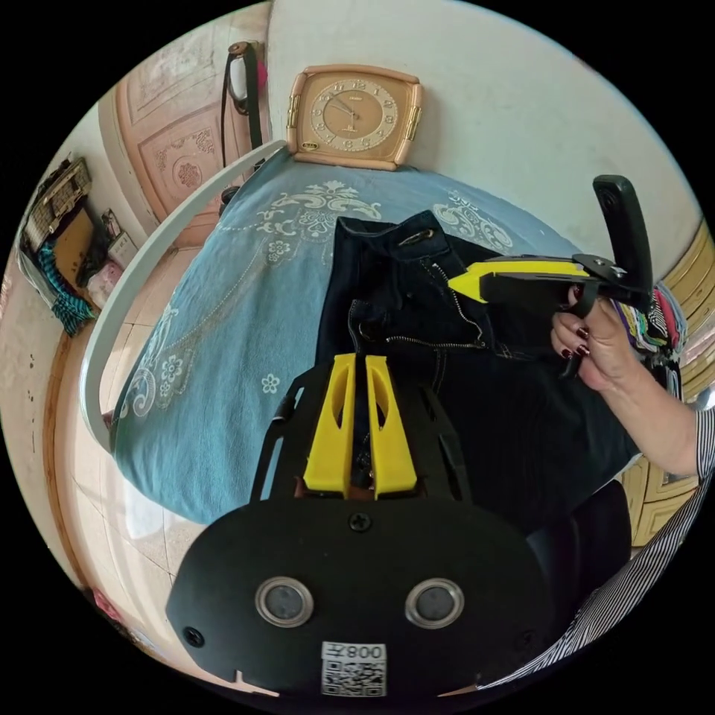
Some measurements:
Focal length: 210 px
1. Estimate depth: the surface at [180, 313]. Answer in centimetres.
23.3
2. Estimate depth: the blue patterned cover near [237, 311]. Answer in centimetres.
24.6
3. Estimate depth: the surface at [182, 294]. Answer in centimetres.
24.5
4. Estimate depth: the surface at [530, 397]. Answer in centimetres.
23.4
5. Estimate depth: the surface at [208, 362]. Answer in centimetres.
21.6
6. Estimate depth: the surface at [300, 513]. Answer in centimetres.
4.8
